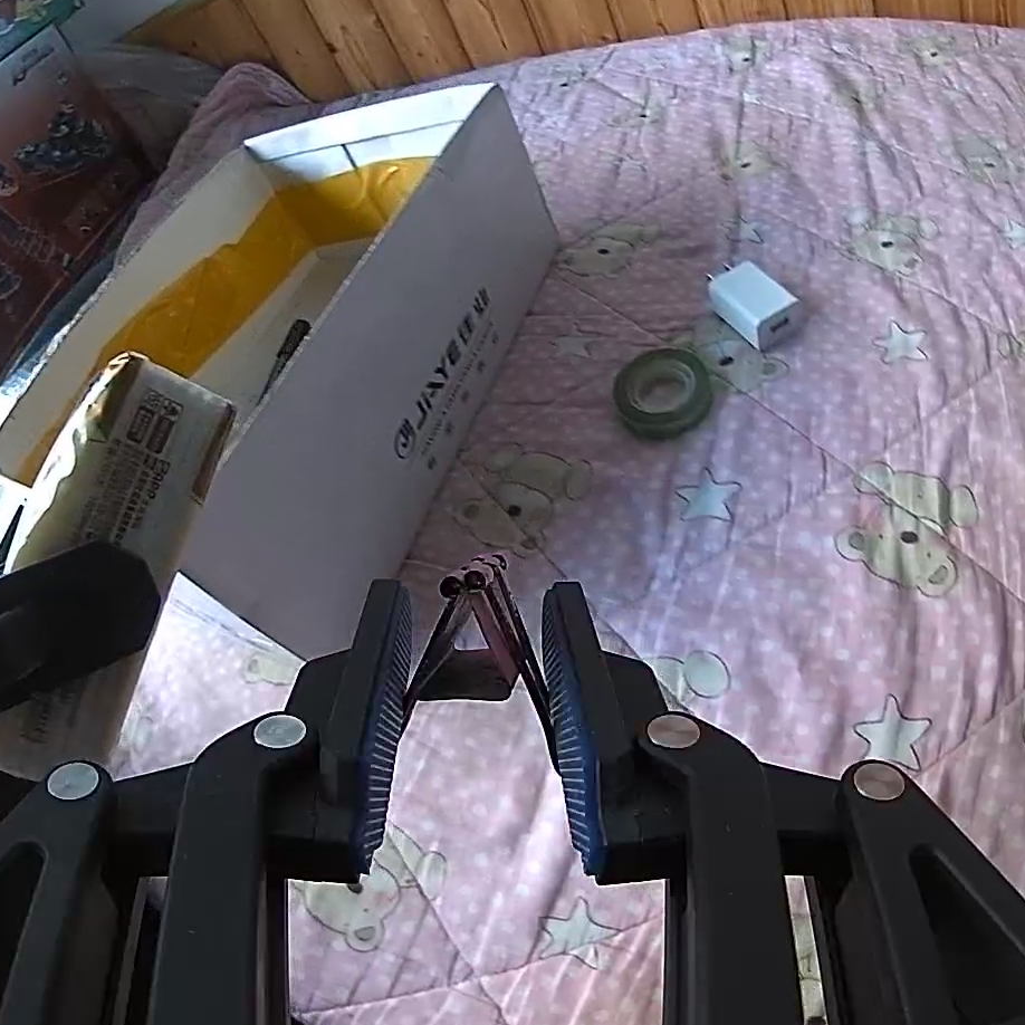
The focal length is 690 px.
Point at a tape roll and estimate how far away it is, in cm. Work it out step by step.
Pixel: (662, 394)
Edge pixels: (616, 409), (709, 378)
Size in the image = √((709 − 616)² + (409 − 378)²) = 98 px
Actual size ≈ 4.7 cm
Depth = focal length × actual size ÷ size in the image = 690 × 4.7 ÷ 98 = 33.1 cm
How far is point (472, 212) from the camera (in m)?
0.338
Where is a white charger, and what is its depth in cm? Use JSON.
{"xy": [743, 293], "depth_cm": 32.1}
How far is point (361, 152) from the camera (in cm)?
43.2
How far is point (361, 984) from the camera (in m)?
0.193
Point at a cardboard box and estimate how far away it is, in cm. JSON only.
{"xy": [395, 222], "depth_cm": 28.6}
